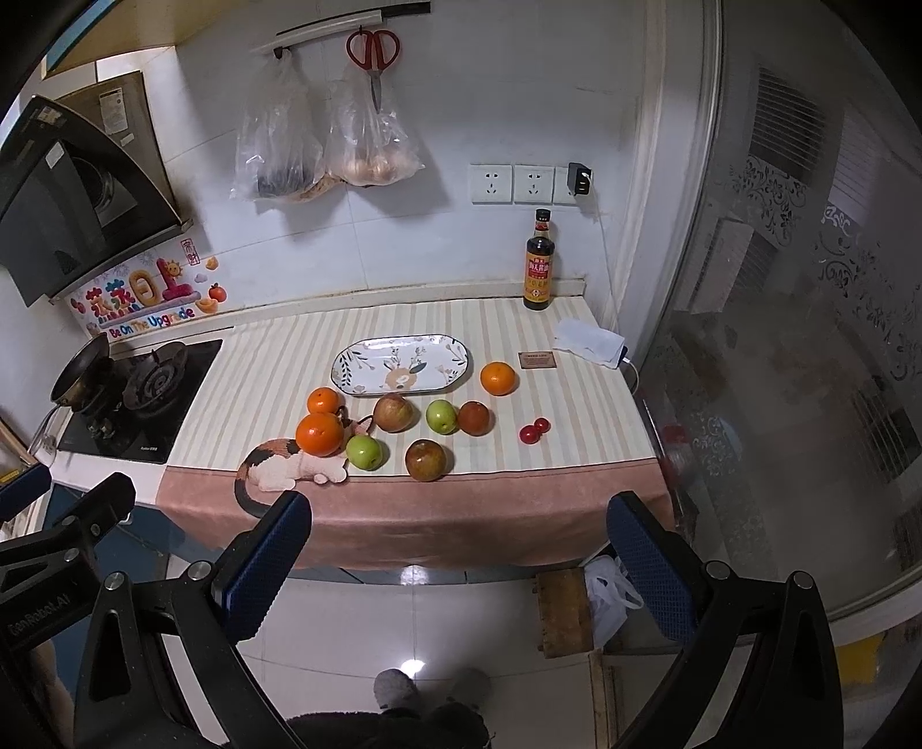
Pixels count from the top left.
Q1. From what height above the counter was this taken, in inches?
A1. 20.3

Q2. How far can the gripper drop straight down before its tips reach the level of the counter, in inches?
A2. 15.5

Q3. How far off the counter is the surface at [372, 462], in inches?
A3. 1.0

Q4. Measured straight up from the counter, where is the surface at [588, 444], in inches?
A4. 0.0

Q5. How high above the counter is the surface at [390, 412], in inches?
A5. 2.1

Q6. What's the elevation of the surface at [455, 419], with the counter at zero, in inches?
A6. 1.3

